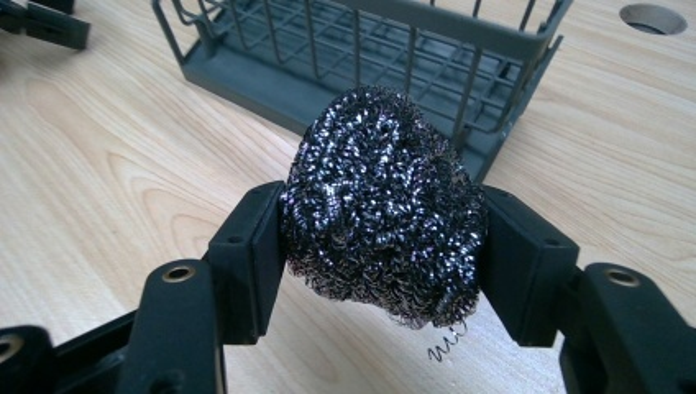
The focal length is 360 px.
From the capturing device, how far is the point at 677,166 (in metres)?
0.210

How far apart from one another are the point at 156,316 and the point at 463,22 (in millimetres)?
125

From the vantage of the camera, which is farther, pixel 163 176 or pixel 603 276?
pixel 163 176

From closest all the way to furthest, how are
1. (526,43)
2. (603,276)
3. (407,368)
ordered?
(603,276) < (526,43) < (407,368)

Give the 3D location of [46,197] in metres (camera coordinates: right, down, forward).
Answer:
(-0.182, 0.001, 0.214)

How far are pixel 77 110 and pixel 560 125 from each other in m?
0.338

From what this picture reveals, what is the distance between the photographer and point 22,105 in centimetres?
26.4

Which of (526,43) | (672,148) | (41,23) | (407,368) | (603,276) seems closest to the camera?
(603,276)

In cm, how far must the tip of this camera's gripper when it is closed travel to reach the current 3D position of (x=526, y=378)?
10.5

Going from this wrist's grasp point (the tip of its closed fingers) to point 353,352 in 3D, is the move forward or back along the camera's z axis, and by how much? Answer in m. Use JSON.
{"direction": "forward", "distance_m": 0.046}

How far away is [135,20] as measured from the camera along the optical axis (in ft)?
1.081

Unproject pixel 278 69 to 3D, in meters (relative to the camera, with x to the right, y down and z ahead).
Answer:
(-0.047, -0.086, 0.242)

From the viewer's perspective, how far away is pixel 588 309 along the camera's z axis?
0.061 m

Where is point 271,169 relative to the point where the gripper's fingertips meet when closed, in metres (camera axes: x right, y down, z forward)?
(-0.055, -0.023, 0.107)

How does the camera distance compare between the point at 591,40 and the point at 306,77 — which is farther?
the point at 591,40

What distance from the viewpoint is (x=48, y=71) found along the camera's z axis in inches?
11.36

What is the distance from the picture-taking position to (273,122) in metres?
0.241

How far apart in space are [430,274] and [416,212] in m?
0.013

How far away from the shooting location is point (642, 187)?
20.2 centimetres

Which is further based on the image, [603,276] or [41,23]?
[41,23]

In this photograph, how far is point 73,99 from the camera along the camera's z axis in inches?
10.50

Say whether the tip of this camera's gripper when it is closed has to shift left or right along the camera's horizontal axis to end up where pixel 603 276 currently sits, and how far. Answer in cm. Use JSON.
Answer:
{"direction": "right", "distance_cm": 3.7}

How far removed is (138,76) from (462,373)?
0.303m

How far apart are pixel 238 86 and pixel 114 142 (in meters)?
0.092

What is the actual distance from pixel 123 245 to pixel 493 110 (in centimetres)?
21.7

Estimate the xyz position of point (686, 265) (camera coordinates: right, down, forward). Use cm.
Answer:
(16.8, 3.4, 17.6)

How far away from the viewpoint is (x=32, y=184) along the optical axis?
220 millimetres
